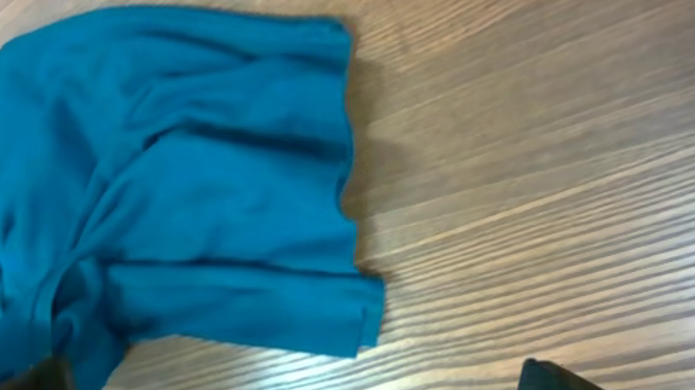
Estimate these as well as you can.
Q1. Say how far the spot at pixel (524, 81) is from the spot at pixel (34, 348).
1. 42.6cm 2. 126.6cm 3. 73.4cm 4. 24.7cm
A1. 1. 42.6cm

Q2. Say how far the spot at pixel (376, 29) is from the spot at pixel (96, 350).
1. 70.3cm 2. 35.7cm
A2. 2. 35.7cm

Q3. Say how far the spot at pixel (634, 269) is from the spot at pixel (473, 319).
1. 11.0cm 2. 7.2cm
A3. 1. 11.0cm

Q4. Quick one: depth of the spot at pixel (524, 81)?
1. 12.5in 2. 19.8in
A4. 1. 12.5in

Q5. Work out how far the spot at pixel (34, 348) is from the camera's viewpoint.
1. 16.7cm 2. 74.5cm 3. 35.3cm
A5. 3. 35.3cm

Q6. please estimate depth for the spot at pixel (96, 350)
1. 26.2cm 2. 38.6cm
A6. 2. 38.6cm

